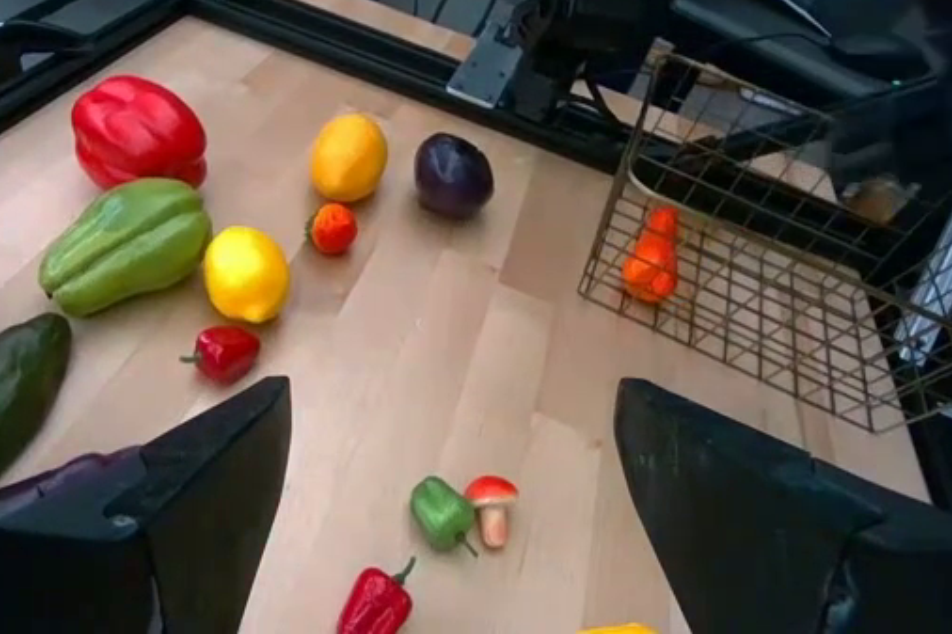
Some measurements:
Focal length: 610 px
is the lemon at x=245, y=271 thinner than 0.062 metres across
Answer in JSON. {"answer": true}
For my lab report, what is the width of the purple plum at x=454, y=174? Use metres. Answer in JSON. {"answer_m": 0.060}
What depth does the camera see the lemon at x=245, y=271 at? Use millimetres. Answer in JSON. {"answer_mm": 357}
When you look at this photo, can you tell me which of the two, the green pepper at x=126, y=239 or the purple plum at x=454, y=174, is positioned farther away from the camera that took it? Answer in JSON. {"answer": "purple plum"}
